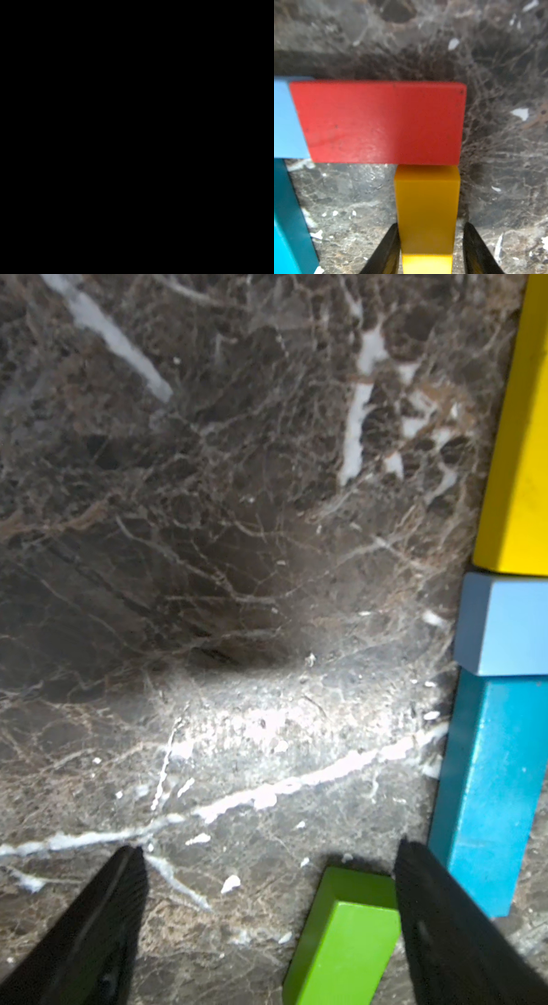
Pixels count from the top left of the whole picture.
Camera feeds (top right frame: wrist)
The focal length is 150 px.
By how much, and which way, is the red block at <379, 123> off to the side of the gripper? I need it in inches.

0.7 to the left

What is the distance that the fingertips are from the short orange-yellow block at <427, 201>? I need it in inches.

1.4

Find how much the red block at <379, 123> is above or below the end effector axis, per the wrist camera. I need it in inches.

2.7 up

